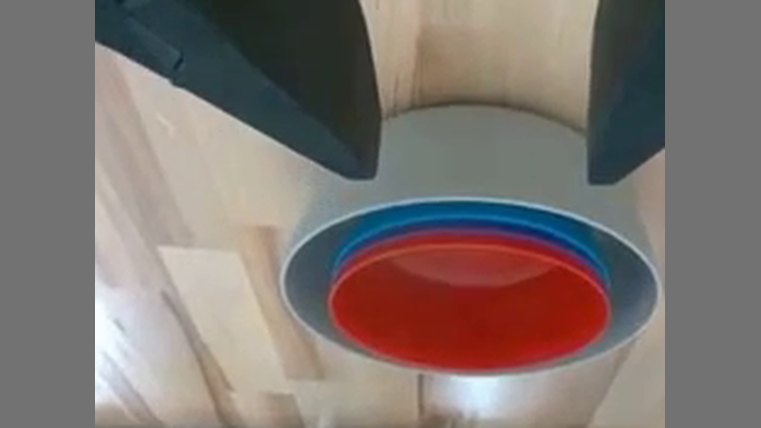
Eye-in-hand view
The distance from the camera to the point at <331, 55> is 9.2cm.
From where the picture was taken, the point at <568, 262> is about 28.5cm away.
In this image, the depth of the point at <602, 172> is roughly 9.8cm.
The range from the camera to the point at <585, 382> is 54.6cm.
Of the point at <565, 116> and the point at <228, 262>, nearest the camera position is the point at <565, 116>.
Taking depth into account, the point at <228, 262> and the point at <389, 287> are 11.6cm apart.
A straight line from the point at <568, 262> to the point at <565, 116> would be 6.7cm long.
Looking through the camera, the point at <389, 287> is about 36.7cm away.
